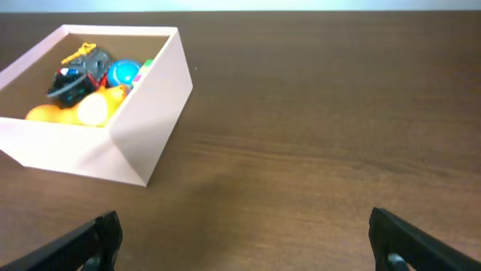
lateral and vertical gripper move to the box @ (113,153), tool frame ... left: 12.9 centimetres; down: 4.9 centimetres
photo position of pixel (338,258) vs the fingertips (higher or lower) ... lower
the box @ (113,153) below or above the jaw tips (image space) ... above
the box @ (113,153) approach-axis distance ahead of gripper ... 14.5 centimetres
